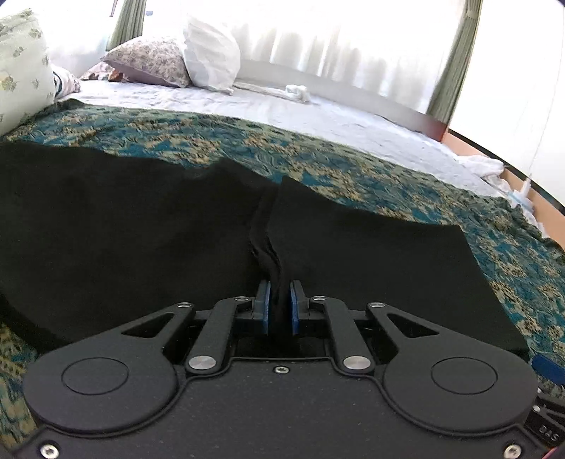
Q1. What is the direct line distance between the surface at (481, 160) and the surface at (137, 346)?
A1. ~137.2 cm.

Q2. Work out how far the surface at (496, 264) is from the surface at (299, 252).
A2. ~36.7 cm.

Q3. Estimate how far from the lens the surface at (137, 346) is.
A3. ~6.1 cm.

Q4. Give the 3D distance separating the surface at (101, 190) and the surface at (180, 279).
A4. ~11.6 cm.

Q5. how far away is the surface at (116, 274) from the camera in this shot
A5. ~14.7 cm.

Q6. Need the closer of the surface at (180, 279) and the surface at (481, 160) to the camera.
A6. The surface at (180, 279).

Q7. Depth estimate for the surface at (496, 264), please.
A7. ~32.5 cm.

